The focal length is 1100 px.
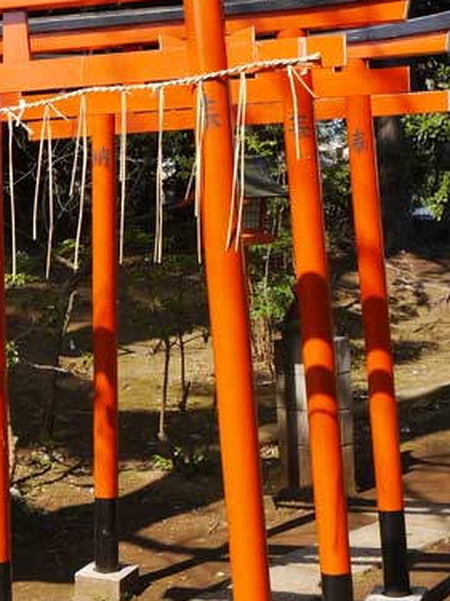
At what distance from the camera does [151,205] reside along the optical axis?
56.7 feet

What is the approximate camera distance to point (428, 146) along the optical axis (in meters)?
16.9

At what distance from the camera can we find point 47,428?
10559 millimetres

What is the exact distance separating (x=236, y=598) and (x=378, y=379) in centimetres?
239

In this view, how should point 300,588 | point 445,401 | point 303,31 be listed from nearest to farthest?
point 303,31 < point 300,588 < point 445,401

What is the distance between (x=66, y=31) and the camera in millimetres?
5188

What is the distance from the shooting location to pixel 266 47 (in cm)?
459

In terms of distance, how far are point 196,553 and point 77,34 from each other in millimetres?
4258

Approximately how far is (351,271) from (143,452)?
29.8ft

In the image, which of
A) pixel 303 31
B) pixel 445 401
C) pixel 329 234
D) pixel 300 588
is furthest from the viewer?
pixel 329 234

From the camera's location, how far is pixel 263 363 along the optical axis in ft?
47.2

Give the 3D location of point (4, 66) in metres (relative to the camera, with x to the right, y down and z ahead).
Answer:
(-0.90, -0.95, 4.51)

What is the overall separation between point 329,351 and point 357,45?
5.71ft

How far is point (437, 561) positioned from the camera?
7634 millimetres

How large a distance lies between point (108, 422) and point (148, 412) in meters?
5.43

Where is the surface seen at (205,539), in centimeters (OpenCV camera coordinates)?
(-15, 185, 843)

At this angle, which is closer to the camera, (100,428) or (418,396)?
(100,428)

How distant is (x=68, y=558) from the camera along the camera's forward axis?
8.05 metres

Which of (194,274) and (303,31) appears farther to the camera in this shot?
(194,274)

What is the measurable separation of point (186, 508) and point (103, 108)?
5014mm

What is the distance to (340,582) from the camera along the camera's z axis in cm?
525

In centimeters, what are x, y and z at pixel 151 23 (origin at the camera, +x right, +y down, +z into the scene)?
(-35, -131, 533)

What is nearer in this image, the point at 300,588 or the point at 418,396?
the point at 300,588
